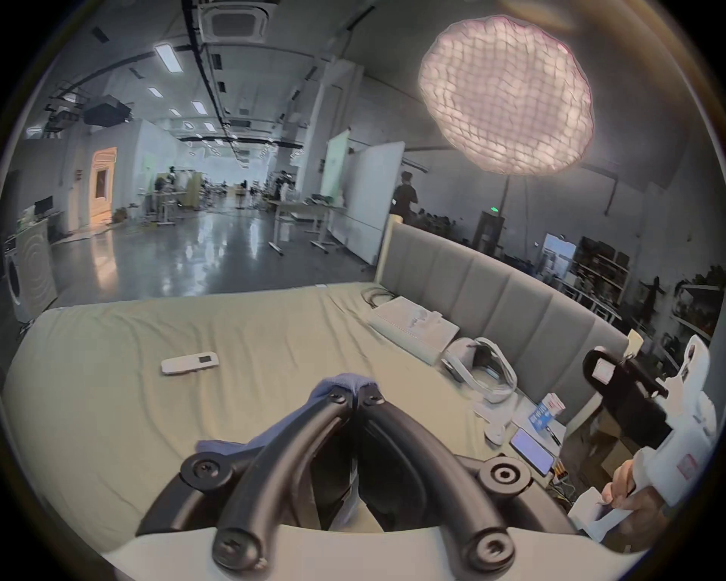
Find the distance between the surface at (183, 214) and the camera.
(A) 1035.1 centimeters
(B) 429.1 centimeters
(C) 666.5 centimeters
B
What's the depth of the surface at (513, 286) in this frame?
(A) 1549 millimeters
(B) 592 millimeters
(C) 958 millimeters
B
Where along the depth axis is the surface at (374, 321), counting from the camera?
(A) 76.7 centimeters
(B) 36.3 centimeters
A
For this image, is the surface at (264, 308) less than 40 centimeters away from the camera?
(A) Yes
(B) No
B
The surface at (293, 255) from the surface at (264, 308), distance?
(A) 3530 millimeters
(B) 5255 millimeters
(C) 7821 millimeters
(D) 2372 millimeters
D
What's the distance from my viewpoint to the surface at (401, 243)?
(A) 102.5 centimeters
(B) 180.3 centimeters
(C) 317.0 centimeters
A
